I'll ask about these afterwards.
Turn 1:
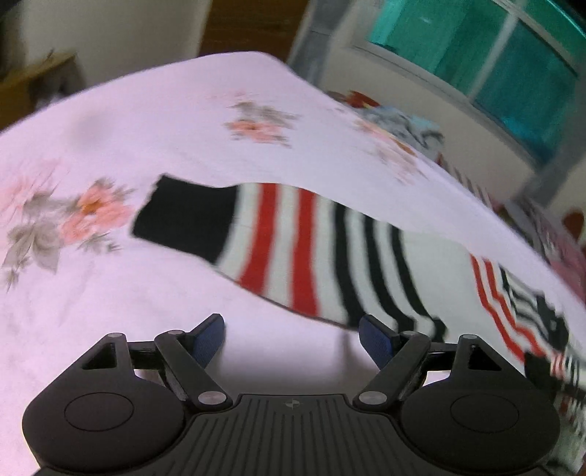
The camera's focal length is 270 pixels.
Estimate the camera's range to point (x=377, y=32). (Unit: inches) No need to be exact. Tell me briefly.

The depth of point (x=377, y=32) is 53 inches.

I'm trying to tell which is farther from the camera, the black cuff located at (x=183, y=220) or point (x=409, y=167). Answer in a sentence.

Comparing how far the black cuff located at (x=183, y=220) and point (x=409, y=167) are from the camera, the farther is point (x=409, y=167).

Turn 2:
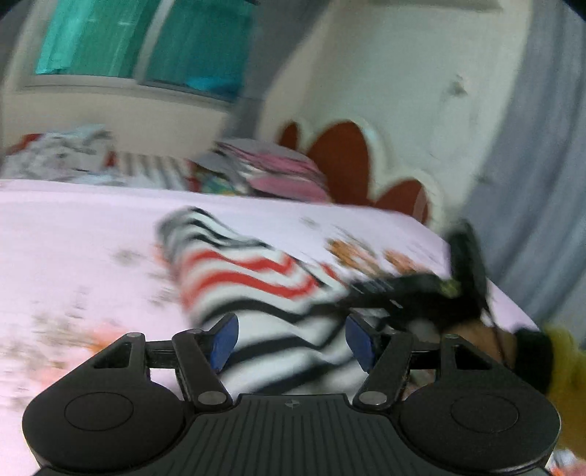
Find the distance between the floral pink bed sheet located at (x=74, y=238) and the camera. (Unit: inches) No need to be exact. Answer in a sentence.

The floral pink bed sheet located at (x=74, y=238) has a depth from the camera of 12 inches.

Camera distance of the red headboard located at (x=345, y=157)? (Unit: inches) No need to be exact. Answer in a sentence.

The distance between the camera and the red headboard located at (x=345, y=157) comes out to 60 inches.

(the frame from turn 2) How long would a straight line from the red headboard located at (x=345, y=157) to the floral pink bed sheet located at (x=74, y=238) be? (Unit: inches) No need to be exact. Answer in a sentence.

A straight line from the red headboard located at (x=345, y=157) to the floral pink bed sheet located at (x=74, y=238) would be 58 inches long.

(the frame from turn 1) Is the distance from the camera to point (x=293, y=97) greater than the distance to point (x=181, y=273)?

yep

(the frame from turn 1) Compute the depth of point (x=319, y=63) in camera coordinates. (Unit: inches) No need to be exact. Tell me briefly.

Point (x=319, y=63) has a depth from the camera of 57 inches.

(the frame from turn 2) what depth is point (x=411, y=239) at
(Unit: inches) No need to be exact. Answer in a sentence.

The distance between the camera and point (x=411, y=239) comes out to 32 inches.

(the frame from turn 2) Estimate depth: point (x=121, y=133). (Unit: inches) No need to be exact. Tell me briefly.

The z-distance from the camera to point (x=121, y=133) is 54 inches.

